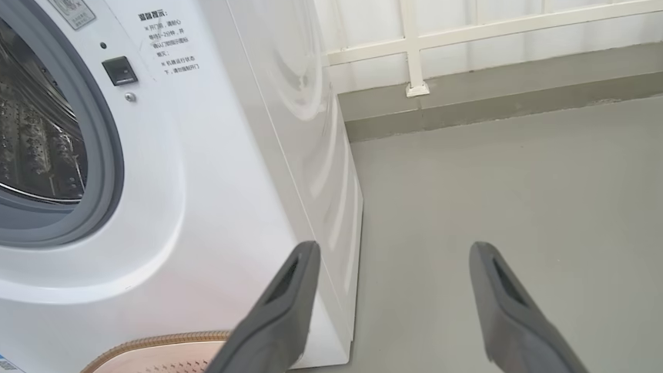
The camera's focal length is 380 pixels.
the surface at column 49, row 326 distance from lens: 523mm
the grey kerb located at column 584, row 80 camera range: 930mm
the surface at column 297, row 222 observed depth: 404mm
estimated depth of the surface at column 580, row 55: 1051mm
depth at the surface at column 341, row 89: 1172mm
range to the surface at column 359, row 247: 726mm
